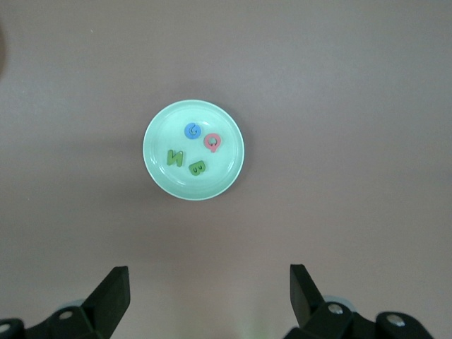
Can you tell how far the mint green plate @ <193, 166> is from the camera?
21.9 in
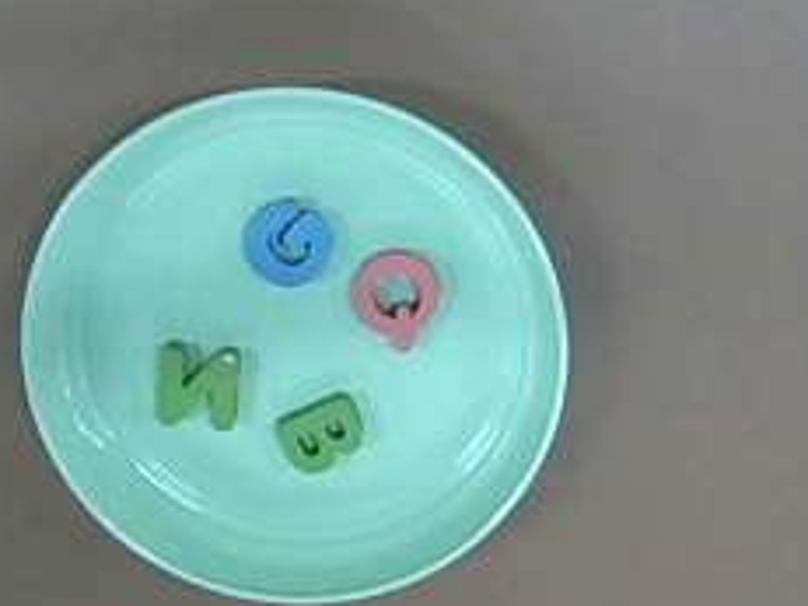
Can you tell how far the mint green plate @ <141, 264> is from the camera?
19.9 in
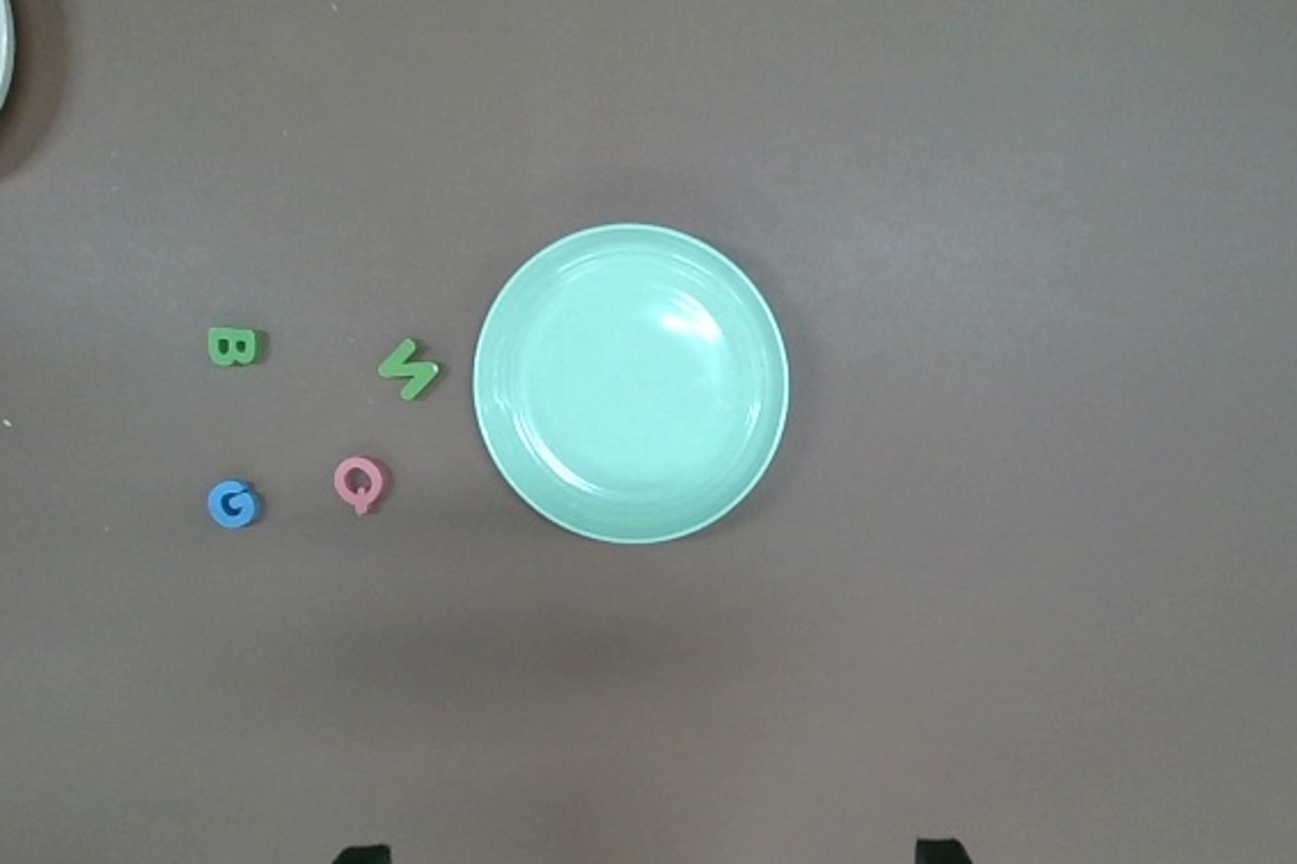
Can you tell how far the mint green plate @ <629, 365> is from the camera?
22.6 in
